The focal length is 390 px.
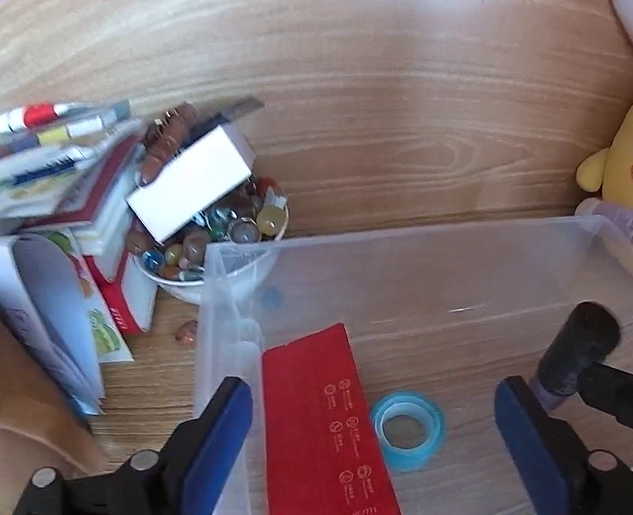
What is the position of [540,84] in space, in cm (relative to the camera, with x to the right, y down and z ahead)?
(18.1, -15.0, 26.0)

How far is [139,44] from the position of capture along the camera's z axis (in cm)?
21.7

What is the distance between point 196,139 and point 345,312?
139 mm

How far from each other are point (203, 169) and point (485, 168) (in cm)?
23.8

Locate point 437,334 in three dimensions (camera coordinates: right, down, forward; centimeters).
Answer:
(7.9, 5.0, 24.0)

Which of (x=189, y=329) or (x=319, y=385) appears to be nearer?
(x=319, y=385)

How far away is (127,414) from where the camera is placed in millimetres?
208

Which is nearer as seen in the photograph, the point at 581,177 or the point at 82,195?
the point at 82,195

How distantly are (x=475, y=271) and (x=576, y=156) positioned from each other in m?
0.207

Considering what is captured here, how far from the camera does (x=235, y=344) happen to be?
216 millimetres

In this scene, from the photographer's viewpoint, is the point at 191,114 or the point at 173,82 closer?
the point at 191,114

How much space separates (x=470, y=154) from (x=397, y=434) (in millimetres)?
235

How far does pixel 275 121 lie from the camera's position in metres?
0.270

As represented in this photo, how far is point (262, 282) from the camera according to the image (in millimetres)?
217

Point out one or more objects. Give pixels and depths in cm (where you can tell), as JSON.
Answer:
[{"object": "flat red rectangular packet", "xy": [331, 451], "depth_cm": 16.4}, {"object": "clear plastic storage bin", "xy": [412, 256]}, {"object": "wooden desk", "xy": [438, 152], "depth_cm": 29.9}]

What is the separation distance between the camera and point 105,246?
0.197m

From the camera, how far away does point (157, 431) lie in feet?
0.656

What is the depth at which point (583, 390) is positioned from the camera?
0.120m
